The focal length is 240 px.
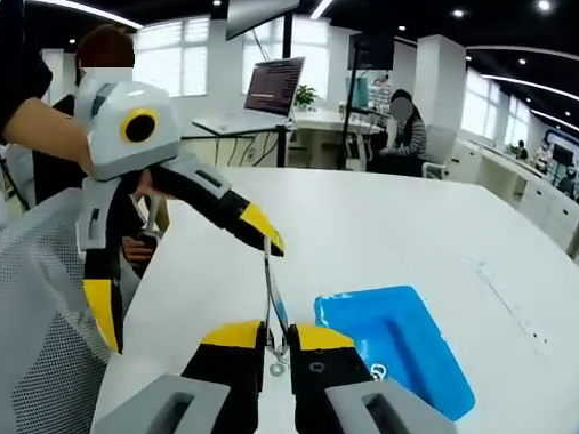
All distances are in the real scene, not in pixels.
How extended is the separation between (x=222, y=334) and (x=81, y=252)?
119mm

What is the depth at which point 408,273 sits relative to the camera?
0.347m

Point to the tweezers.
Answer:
[271,289]

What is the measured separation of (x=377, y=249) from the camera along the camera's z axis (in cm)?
40.0

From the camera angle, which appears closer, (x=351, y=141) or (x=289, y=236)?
(x=289, y=236)

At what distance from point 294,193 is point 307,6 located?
14.379 feet

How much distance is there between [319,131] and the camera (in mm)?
2805

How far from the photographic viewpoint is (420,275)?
1.125 feet

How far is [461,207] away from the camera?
60.9 centimetres

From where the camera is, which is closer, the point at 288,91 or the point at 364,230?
the point at 364,230

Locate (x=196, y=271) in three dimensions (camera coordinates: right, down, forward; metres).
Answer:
(-0.130, 0.077, 0.319)

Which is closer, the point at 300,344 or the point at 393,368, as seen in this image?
the point at 300,344

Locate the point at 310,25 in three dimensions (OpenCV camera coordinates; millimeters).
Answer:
(408, -3443, 3340)

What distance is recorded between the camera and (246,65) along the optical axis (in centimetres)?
366.3

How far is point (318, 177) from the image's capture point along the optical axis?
0.685 m

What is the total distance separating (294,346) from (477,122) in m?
6.056

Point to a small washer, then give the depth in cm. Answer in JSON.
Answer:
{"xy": [275, 369], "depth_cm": 20.6}

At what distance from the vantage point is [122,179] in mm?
155

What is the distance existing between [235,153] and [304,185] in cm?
311.6
